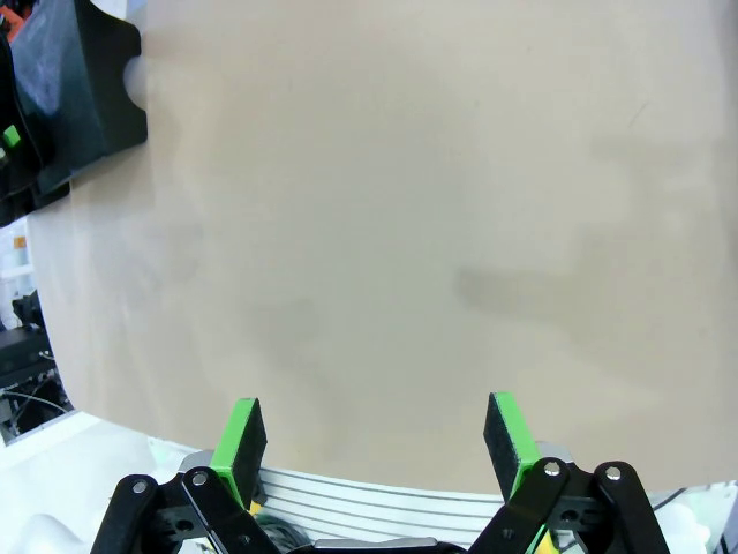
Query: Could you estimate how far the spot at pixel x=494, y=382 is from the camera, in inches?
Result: Roughly 12.8 inches.
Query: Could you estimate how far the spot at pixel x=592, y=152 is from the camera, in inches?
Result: Roughly 10.2 inches.
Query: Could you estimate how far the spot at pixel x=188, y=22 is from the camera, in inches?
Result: Roughly 14.6 inches.
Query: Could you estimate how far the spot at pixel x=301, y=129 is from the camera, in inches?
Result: Roughly 13.6 inches.
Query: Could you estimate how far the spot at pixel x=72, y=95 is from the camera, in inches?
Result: Roughly 14.1 inches.
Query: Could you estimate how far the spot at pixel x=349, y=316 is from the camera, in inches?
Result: Roughly 14.3 inches.
